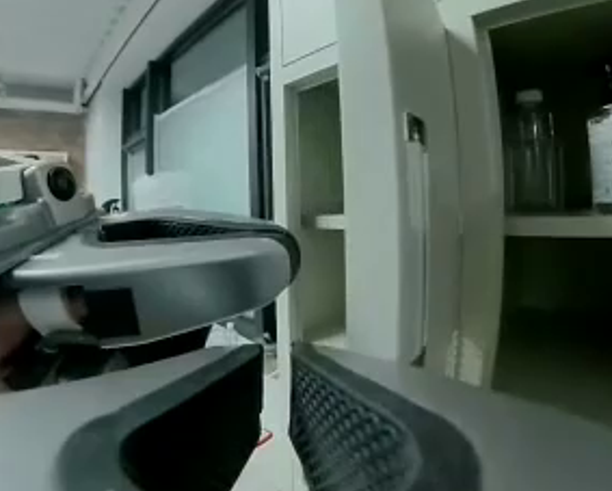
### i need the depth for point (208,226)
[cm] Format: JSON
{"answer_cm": 14.7}

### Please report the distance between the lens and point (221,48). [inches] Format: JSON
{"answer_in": 77.3}

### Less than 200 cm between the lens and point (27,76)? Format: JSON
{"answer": false}

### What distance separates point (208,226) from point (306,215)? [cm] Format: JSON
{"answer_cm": 37.9}

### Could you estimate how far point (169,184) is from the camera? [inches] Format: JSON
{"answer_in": 57.5}

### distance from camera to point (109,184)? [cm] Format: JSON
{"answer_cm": 320.7}

